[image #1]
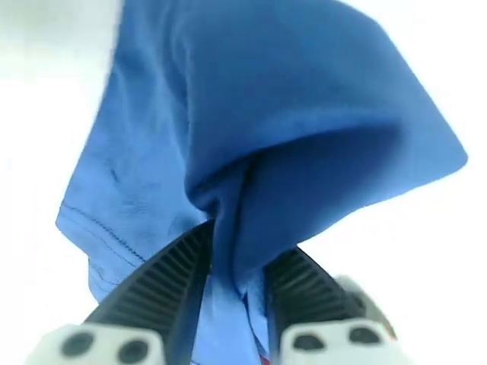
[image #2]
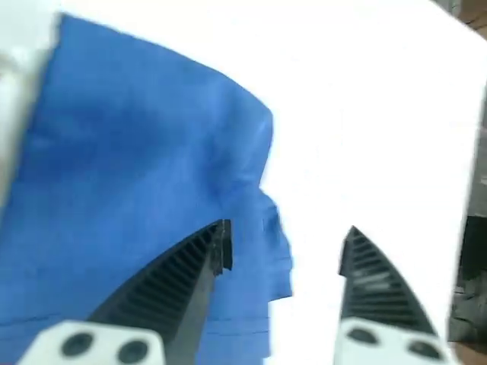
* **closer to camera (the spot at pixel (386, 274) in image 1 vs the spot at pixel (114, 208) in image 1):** the spot at pixel (114, 208) in image 1
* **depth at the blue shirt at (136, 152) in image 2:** 6 inches
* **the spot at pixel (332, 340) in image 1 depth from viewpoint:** 3 inches
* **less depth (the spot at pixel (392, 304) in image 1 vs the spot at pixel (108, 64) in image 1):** the spot at pixel (108, 64) in image 1
